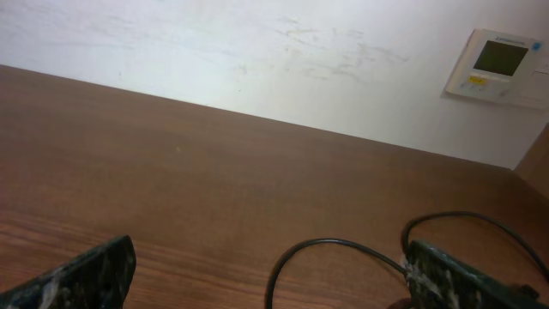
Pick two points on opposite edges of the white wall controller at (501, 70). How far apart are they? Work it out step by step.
Real span ≈ 12.7 cm
Edge pixels: (496, 101), (509, 34)
Apparent span = √((509 − 496)² + (101 − 34)²) = 68 px
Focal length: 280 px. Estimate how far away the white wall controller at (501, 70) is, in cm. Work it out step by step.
Distance from the camera = focal length × real span ÷ apparent span = 280 × 12.7 ÷ 68 = 52.3 cm
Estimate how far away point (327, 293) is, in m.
0.278
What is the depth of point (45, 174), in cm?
34.7
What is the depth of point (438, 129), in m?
0.611
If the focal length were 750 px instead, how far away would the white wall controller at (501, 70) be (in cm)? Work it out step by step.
Distance from the camera = focal length × real span ÷ apparent span = 750 × 12.7 ÷ 68 = 140.1 cm
